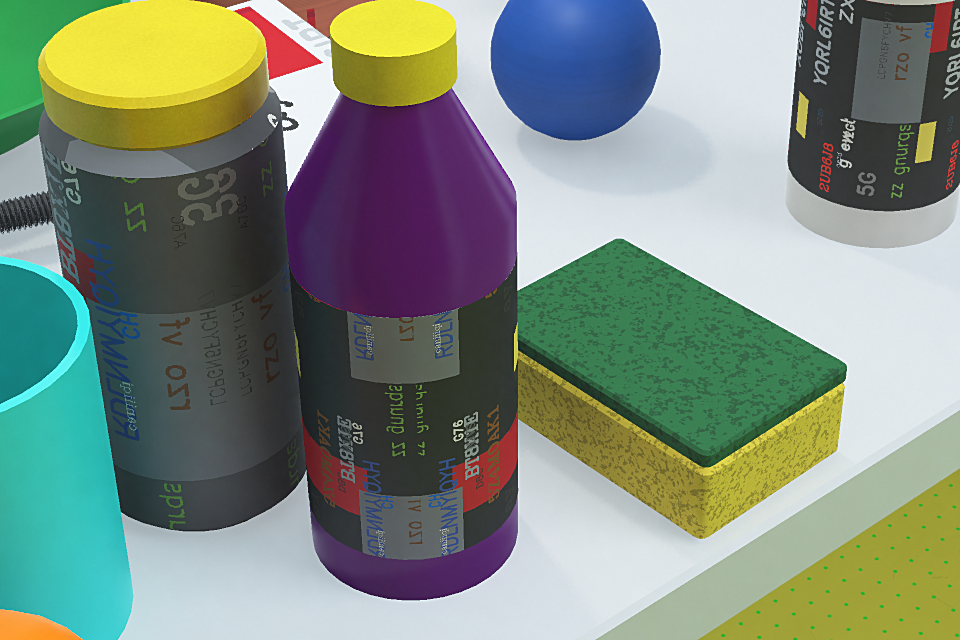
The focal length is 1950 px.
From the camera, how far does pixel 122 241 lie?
19.33 inches

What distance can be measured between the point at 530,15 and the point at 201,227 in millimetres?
238

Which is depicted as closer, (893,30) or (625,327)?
(625,327)

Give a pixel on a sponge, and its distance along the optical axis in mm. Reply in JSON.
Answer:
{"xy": [672, 386], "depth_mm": 552}

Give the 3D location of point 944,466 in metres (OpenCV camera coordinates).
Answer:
(0.145, 0.046, 0.608)

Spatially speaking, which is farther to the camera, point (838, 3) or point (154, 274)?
point (838, 3)

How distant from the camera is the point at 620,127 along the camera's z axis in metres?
0.738

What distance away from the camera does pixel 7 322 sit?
1.686 ft

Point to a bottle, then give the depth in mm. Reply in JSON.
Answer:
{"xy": [405, 316], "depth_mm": 475}

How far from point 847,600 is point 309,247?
1.066 meters

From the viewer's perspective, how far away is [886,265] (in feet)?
2.162

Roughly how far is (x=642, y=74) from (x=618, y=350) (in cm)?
16.6

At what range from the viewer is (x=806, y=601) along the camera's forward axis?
1.466m

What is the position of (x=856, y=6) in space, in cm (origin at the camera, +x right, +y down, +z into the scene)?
(12.0, -10.0, 62.1)

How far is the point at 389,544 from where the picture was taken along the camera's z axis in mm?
519

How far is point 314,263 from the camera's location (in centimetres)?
47.6

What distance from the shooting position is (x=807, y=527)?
1.864 ft

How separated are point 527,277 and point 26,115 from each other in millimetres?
184
